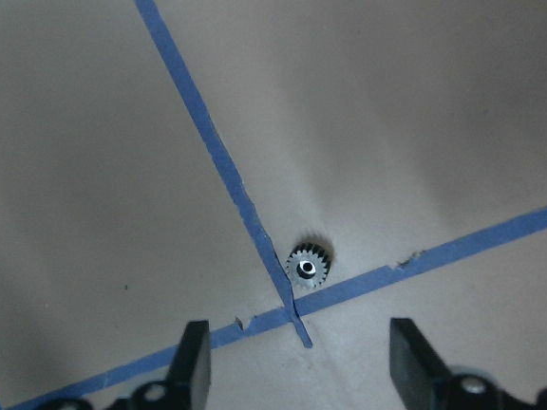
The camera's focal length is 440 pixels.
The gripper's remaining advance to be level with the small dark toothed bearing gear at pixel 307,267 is 7.5 centimetres.
